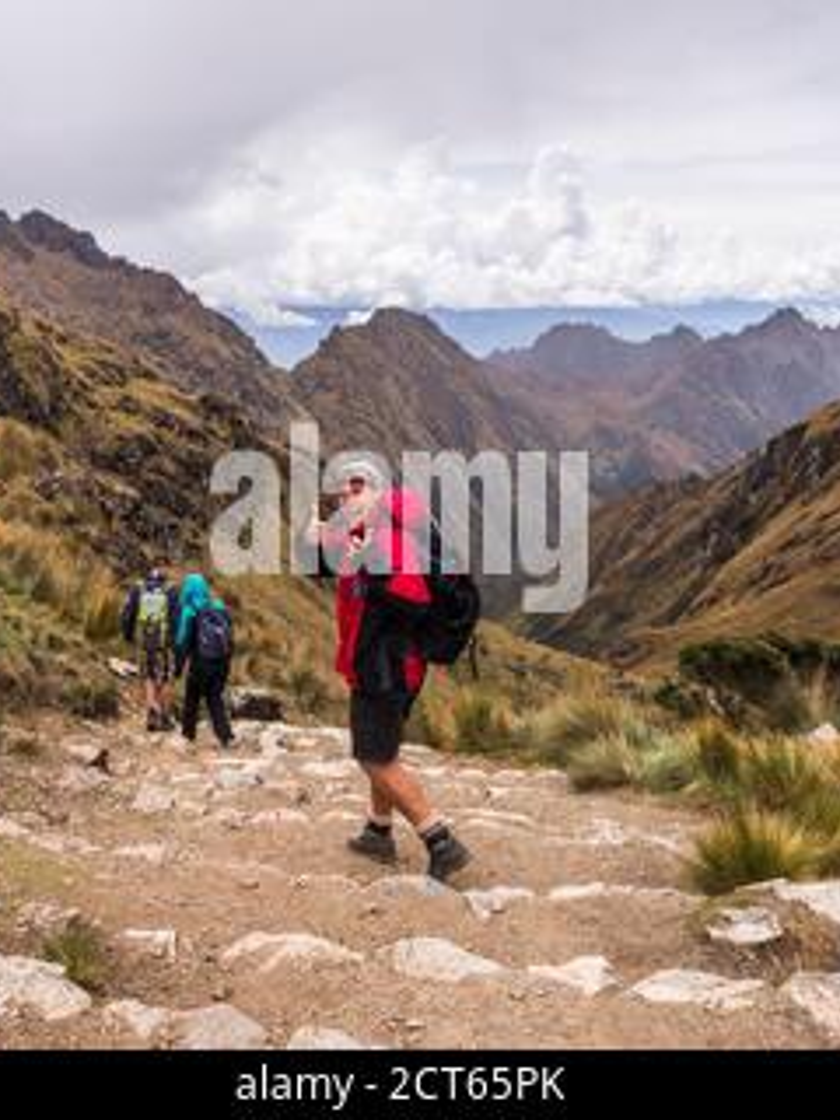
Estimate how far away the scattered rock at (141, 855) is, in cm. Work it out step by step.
Edge pixels: (112, 854), (170, 854)
Actual size ≈ 35.9 cm
Apparent size = 170 - 112 = 58 px
Focal length ≈ 1290 px
Depth = focal length × actual size / apparent size = 1290 × 35.9 / 58 = 798.5 cm
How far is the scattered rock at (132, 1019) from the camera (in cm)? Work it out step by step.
Edge pixels: (101, 1012), (169, 1030)
Actual size ≈ 26.4 cm
Apparent size = √((169 - 101)² + (1030 - 1012)²) = 70 px
Depth = focal length × actual size / apparent size = 1290 × 26.4 / 70 = 486.5 cm
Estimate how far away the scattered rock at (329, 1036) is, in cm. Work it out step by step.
Edge pixels: (285, 1042), (373, 1044)
Actual size ≈ 32.7 cm
Apparent size = √((373 - 285)² + (1044 - 1042)²) = 88 px
Depth = focal length × actual size / apparent size = 1290 × 32.7 / 88 = 479.4 cm
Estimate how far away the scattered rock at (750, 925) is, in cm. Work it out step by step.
Edge pixels: (704, 929), (785, 929)
Actual size ≈ 38.5 cm
Apparent size = 785 - 704 = 81 px
Depth = focal length × actual size / apparent size = 1290 × 38.5 / 81 = 613.1 cm
